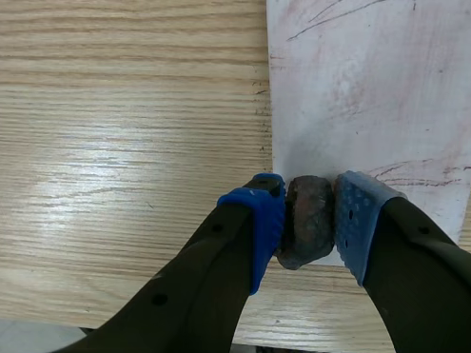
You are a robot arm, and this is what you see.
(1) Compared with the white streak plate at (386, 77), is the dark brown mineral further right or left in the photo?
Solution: Left
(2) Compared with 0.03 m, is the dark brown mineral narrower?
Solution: Yes
